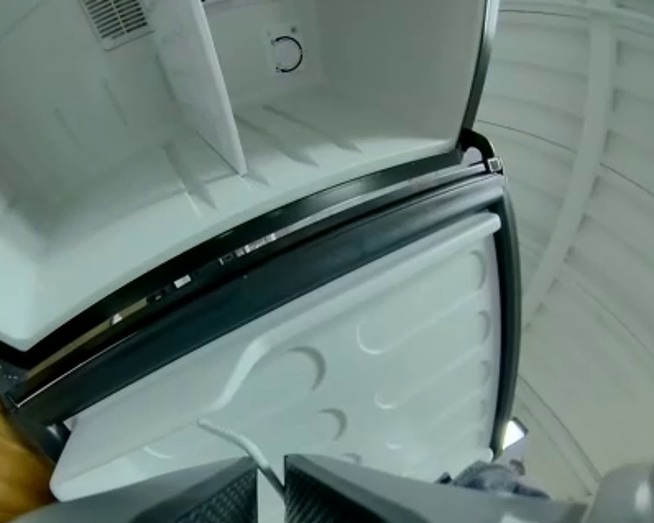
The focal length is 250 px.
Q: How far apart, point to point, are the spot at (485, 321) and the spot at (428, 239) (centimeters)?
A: 13.1 cm
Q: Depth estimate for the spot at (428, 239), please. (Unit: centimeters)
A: 18.0 cm
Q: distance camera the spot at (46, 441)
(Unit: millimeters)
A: 68 mm
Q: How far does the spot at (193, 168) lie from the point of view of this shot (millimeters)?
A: 195 mm
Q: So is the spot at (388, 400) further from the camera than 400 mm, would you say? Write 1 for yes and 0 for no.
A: 0
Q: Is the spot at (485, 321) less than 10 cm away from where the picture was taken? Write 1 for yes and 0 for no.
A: 0
